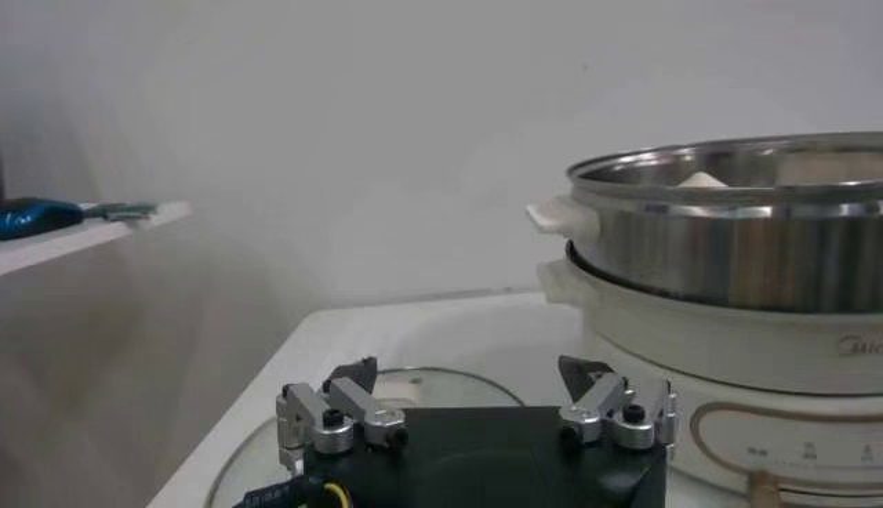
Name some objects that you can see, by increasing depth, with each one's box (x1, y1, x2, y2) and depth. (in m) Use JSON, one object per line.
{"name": "stainless steel steamer pot", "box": [528, 133, 883, 313], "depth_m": 0.241}
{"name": "white electric cooker", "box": [539, 260, 883, 507], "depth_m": 0.278}
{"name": "white shelf", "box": [0, 202, 190, 276], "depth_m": 0.406}
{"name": "white food item", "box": [677, 171, 727, 188], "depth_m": 0.425}

